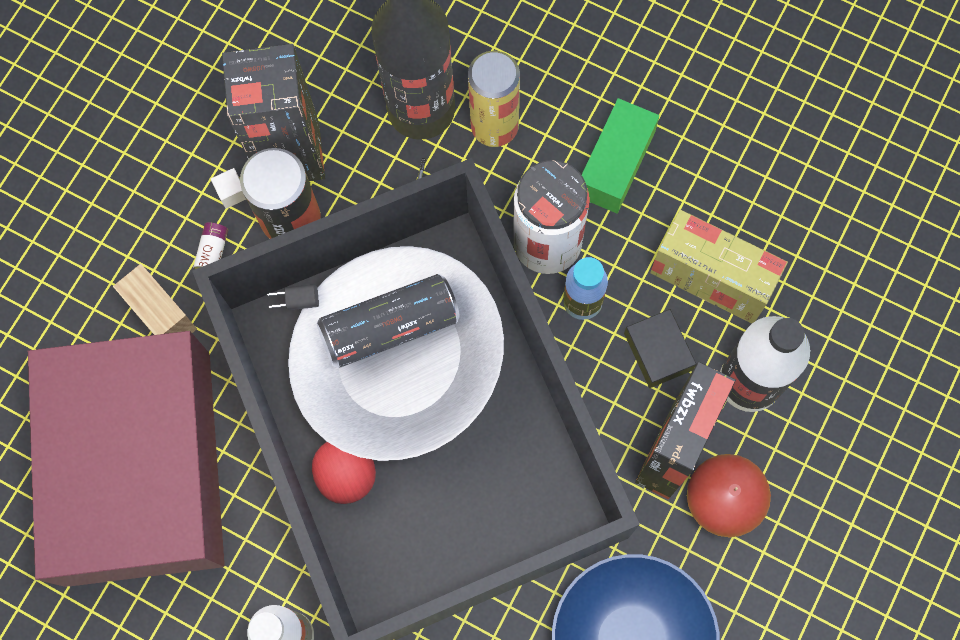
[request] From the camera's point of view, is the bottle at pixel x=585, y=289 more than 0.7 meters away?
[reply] Yes
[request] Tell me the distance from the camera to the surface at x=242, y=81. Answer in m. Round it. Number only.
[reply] 1.3
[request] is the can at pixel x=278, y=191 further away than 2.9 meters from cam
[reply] No
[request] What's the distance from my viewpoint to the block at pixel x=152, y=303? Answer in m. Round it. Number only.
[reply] 1.4
